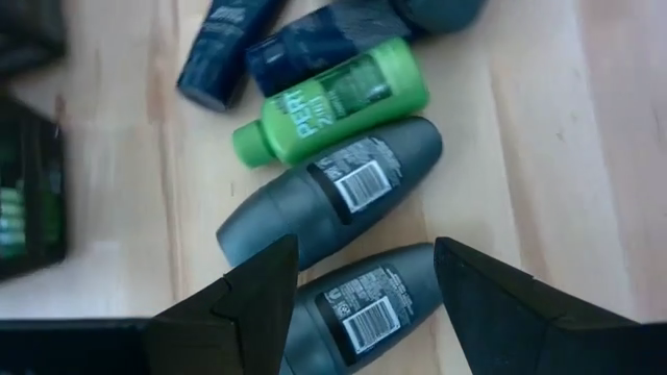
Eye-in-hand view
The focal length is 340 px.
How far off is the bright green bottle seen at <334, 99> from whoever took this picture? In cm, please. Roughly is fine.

around 16 cm

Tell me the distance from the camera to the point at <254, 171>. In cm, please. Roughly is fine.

around 19 cm

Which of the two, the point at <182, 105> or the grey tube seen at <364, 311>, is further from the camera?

the point at <182, 105>

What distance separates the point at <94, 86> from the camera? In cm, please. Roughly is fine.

around 21 cm

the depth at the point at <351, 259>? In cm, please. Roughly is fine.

around 18 cm

